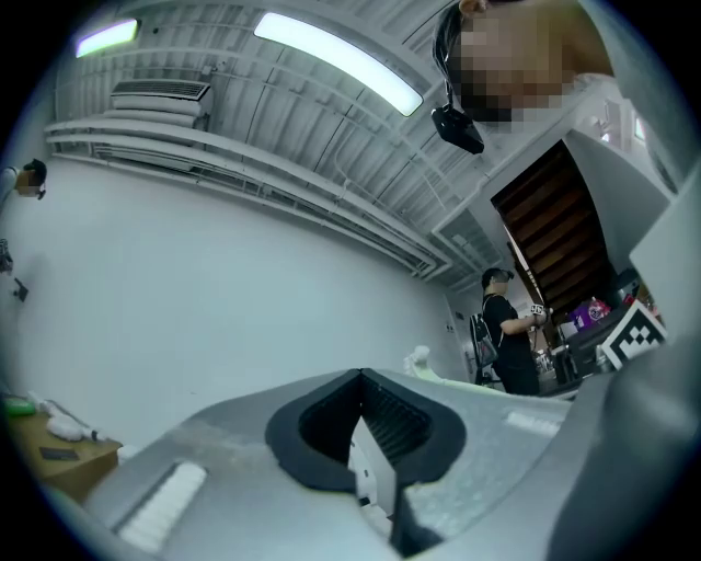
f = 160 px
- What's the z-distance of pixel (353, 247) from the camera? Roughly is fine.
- 179 cm.
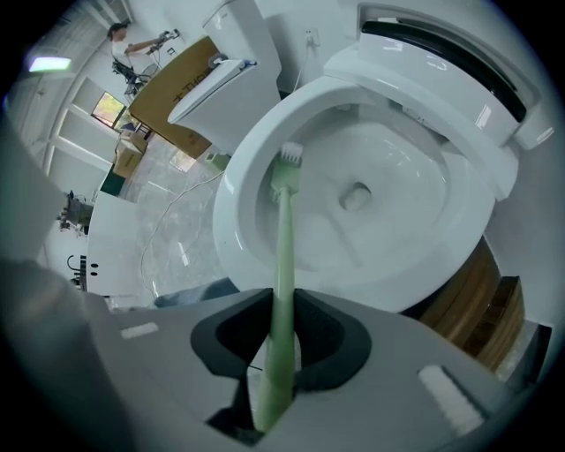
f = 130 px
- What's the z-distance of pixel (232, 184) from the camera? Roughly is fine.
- 18 cm.
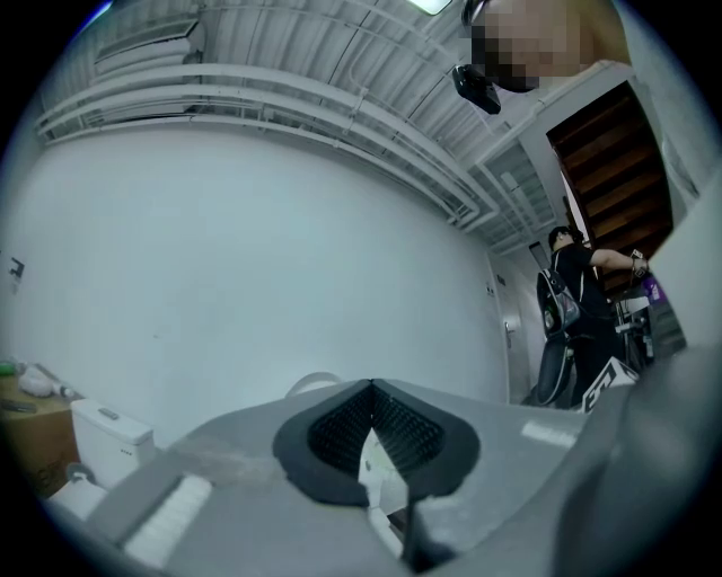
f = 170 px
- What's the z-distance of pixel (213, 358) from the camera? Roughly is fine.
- 49 cm.
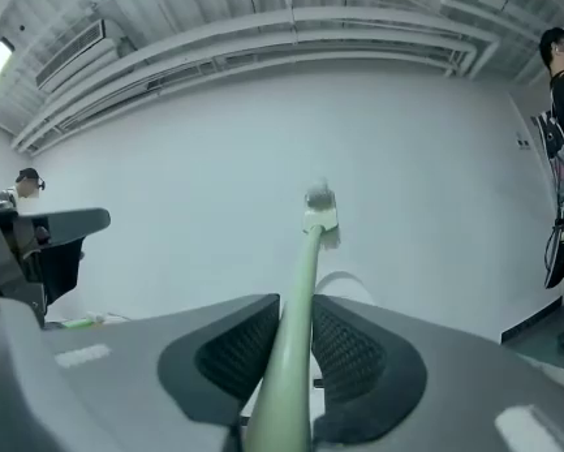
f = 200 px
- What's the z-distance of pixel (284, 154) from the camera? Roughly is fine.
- 117 cm.
